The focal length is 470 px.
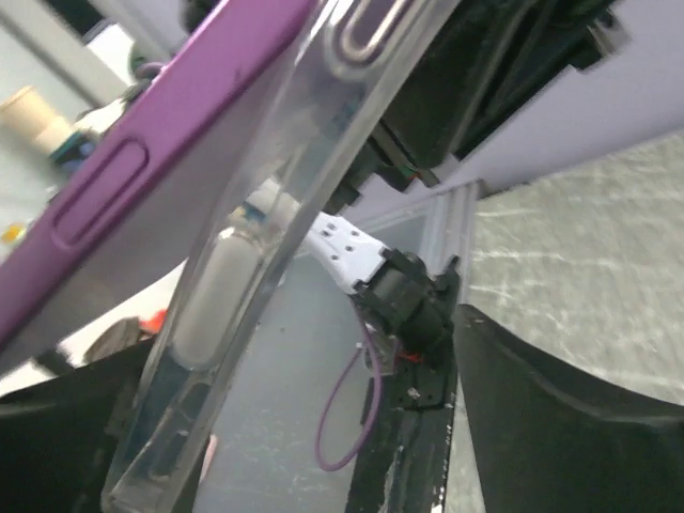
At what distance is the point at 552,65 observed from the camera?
0.13 meters

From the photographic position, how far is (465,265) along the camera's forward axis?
0.65 meters

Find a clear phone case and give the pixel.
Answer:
[251,257]

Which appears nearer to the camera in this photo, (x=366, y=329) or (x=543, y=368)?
(x=543, y=368)

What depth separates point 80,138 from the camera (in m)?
2.73

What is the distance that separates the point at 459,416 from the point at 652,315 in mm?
221

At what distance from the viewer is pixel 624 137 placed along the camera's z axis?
62.3 cm

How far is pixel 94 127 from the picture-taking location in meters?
2.81

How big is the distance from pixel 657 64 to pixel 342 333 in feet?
1.81

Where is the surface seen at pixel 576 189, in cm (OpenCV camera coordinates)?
(31.7, -9.0, 61.2)

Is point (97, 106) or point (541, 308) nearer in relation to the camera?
point (541, 308)

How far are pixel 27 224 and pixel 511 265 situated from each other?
109.69 inches

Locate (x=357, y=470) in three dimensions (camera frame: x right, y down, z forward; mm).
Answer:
(18, 247, 534)

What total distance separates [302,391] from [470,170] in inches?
17.27

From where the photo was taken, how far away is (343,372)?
0.66 meters

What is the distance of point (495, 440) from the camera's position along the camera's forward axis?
0.10 metres

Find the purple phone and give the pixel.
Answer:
[112, 203]

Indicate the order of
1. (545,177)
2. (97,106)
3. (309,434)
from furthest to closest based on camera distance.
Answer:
1. (97,106)
2. (545,177)
3. (309,434)

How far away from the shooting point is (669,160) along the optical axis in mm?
545
